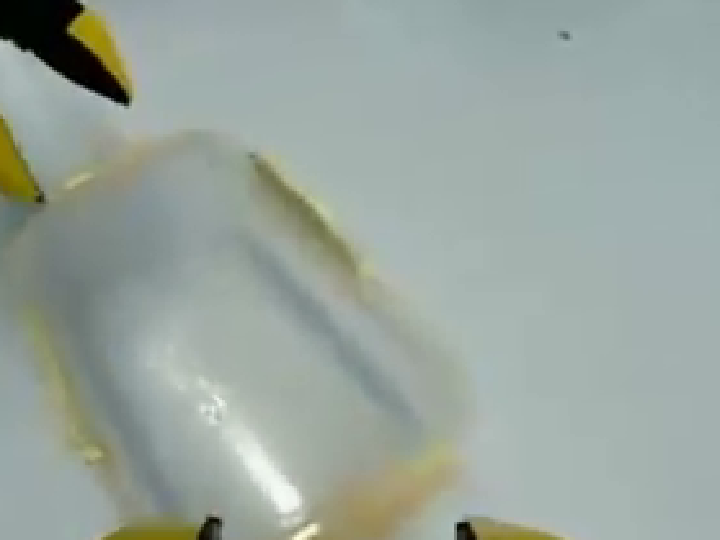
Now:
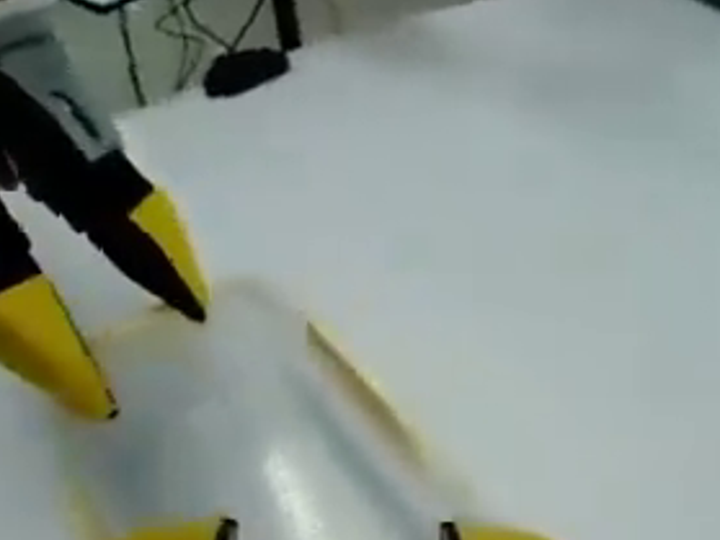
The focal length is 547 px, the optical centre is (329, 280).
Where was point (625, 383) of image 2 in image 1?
[370, 203]
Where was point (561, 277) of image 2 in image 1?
[333, 115]
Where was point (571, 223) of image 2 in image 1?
[361, 71]
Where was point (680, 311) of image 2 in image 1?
[449, 145]
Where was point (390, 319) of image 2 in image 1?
[171, 153]
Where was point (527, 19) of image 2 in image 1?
out of view
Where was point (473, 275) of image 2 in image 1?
[252, 115]
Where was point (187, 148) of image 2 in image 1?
hidden
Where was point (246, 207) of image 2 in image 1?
hidden
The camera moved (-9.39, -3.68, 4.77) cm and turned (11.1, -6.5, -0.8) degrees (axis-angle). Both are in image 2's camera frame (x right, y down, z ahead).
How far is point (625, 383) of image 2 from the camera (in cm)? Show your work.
Match in image 1: (370, 203)
Lens distortion: too large to triangulate
Estimated depth: about 24.5 cm
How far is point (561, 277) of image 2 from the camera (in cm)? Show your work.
Match in image 1: (333, 115)
Lens distortion: too large to triangulate
Estimated depth: about 30.4 cm
